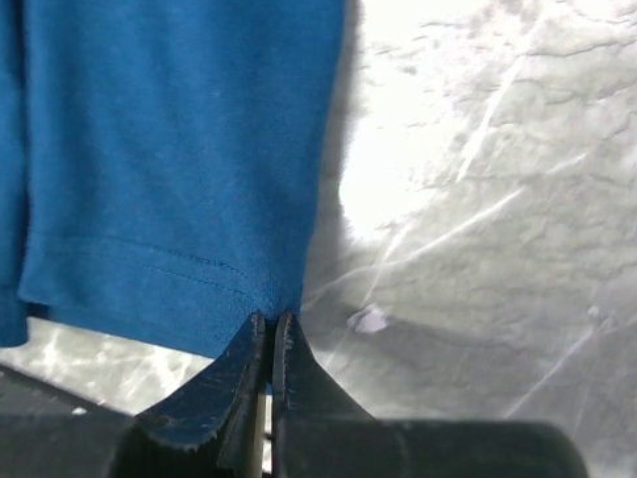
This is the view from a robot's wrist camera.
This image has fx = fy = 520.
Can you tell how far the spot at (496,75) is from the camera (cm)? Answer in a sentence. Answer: The spot at (496,75) sits about 12.7 cm away.
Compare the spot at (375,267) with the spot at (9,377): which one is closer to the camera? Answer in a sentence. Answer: The spot at (375,267) sits closer.
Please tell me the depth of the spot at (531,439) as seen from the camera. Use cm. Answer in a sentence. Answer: It's 3.3 cm away.
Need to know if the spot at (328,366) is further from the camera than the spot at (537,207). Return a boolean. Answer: True
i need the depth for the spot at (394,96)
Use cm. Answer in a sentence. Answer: The depth is 13.8 cm.
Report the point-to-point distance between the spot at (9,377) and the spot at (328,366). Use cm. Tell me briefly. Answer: Close to 16.8 cm.
